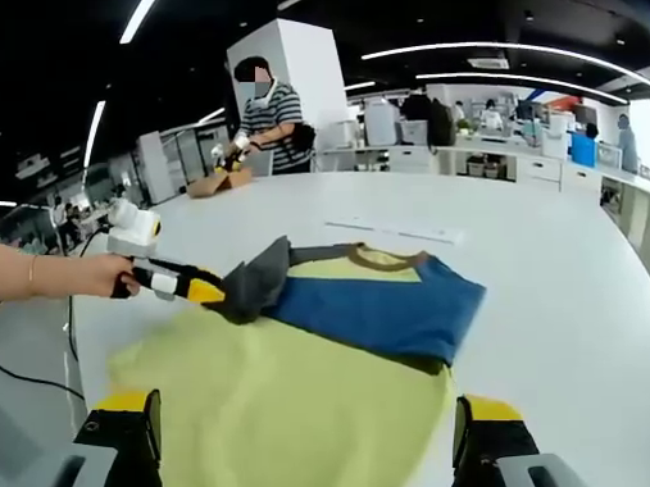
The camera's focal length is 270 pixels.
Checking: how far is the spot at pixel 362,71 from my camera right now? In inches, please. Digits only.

196.4

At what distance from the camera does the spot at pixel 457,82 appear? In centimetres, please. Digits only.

479.8

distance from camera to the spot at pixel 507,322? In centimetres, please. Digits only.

24.5

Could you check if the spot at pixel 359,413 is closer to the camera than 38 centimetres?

Yes

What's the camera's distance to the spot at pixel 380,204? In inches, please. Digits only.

27.5

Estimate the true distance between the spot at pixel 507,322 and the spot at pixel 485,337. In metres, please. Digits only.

0.040

